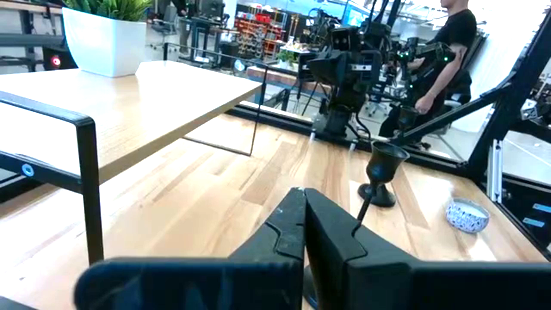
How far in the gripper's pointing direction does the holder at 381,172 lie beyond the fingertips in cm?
about 12.7 centimeters
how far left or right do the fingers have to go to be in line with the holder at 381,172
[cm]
right by 8.0 centimeters
